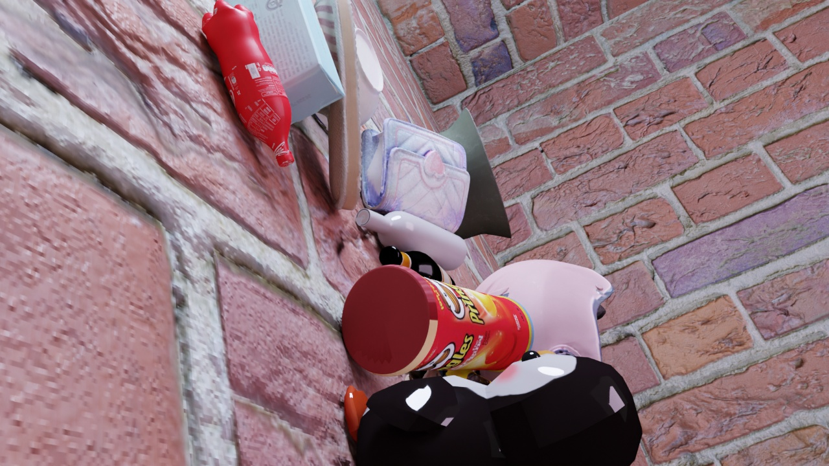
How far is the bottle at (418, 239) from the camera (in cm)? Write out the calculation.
Opposite edges: (356, 214), (466, 257)
True span across the view ≈ 14.8 cm
Apparent span = √((466 - 356)² + (257 - 214)²) = 118 px
Focal length ≈ 590 px
Distance from the camera = focal length · true span / apparent span = 590 · 14.8 / 118 = 74.0 cm
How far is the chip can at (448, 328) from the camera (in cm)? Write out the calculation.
Opposite edges: (347, 296), (528, 349)
True span across the view ≈ 17.4 cm
Apparent span = √((528 - 347)² + (349 - 296)²) = 189 px
Distance from the camera = focal length · true span / apparent span = 590 · 17.4 / 189 = 54.3 cm
